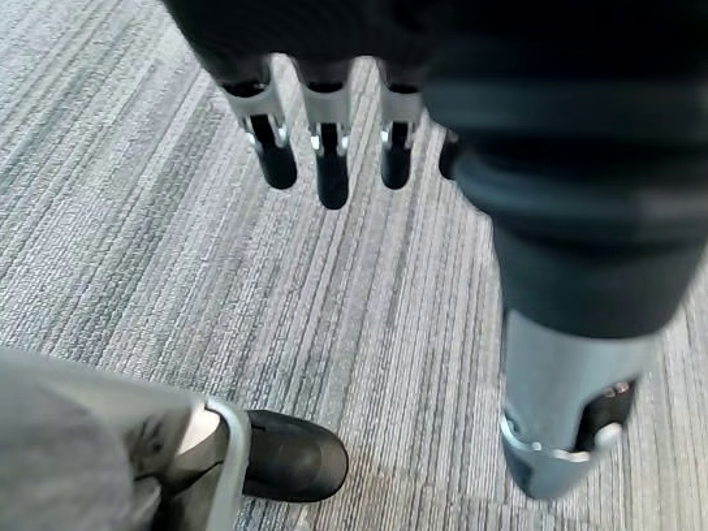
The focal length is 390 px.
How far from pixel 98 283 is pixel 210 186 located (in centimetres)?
14.6

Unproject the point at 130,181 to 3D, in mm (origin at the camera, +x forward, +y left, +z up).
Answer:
(431, 234, 89)

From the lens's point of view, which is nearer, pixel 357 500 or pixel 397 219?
pixel 357 500

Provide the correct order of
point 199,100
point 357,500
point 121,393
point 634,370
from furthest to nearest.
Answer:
point 199,100 → point 357,500 → point 121,393 → point 634,370

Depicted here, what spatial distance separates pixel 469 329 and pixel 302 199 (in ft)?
0.809

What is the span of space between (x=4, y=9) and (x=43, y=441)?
63.5cm

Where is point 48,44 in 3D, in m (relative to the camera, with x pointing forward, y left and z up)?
(0.472, 0.350, 0.253)

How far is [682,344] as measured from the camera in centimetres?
50.9

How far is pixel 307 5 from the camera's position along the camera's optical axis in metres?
0.062

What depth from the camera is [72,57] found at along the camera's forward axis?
1.548 ft

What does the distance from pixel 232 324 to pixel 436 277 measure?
23.4 cm

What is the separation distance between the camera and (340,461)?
35.2 cm

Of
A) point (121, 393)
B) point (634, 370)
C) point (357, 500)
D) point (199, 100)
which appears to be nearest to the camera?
point (634, 370)

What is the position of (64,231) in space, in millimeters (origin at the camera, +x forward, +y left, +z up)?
(399, 280, 33)

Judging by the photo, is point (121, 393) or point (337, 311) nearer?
point (121, 393)

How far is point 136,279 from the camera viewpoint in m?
0.394

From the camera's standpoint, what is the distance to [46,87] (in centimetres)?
45.1

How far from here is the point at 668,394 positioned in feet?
1.554

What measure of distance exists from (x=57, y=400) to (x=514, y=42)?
92 millimetres

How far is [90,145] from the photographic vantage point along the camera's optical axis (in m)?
0.437

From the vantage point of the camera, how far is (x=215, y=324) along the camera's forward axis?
39.0cm

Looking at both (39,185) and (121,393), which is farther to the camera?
(39,185)

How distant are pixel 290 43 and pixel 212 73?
3.2cm
